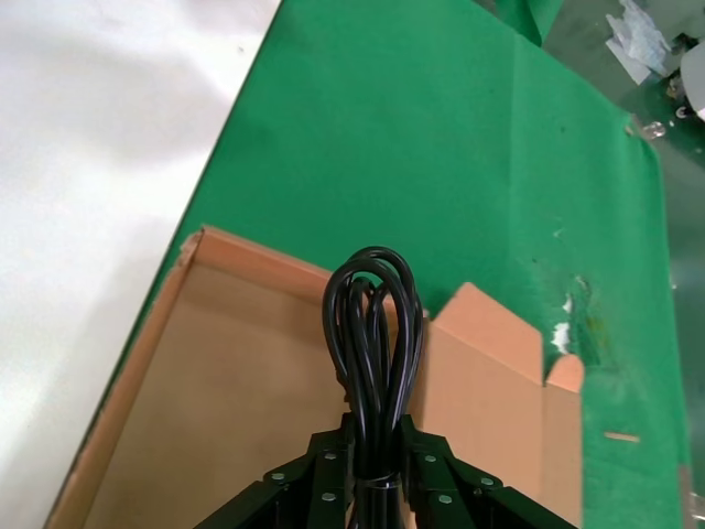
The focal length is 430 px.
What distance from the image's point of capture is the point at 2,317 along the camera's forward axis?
24.8cm

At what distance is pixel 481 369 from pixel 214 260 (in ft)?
0.746

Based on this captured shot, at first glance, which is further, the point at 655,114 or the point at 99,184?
the point at 655,114

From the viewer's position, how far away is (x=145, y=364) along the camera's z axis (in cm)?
27.0

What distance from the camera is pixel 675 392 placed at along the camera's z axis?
504 millimetres

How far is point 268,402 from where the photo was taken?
0.306 metres

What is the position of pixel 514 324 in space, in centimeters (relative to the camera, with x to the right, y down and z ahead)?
(14.6, 5.2, 39.3)

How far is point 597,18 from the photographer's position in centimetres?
234.3

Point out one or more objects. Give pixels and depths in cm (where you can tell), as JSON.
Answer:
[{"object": "box floor", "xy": [219, 408], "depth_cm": 29.0}, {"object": "cable", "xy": [373, 320]}]

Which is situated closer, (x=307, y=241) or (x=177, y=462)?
(x=177, y=462)

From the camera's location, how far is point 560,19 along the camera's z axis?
214.6 cm

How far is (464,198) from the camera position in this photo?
452 mm

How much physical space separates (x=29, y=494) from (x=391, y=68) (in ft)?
1.522

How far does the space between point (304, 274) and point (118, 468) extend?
6.39 inches

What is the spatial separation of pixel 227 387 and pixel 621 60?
9.221ft

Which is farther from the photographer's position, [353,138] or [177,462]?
[353,138]

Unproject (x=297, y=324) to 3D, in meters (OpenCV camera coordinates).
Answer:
(-0.044, 0.044, 0.334)

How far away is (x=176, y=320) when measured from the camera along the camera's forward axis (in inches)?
11.53
